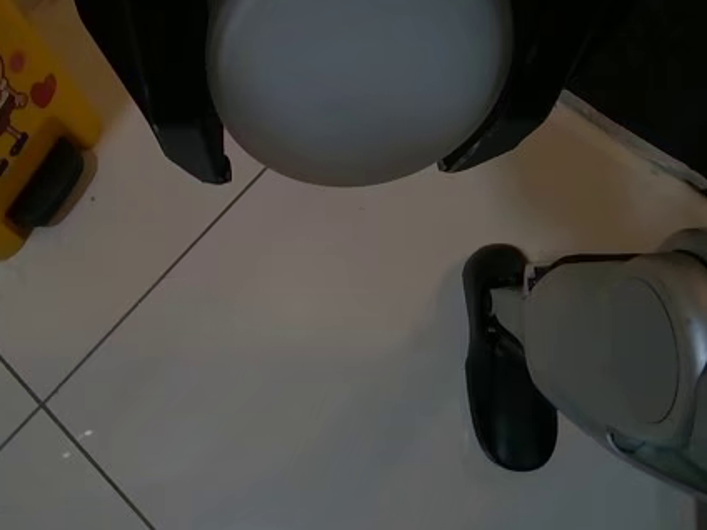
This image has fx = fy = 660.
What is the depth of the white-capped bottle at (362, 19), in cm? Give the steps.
Actual span ~ 3.4 cm
Endpoints: (209, 19), (511, 19)
Span in pixels = 511 - 209 = 302 px
Distance = focal length * actual span / span in pixels = 660 * 3.4 / 302 = 7.4 cm
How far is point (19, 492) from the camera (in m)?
0.611
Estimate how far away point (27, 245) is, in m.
0.674
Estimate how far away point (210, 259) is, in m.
0.650
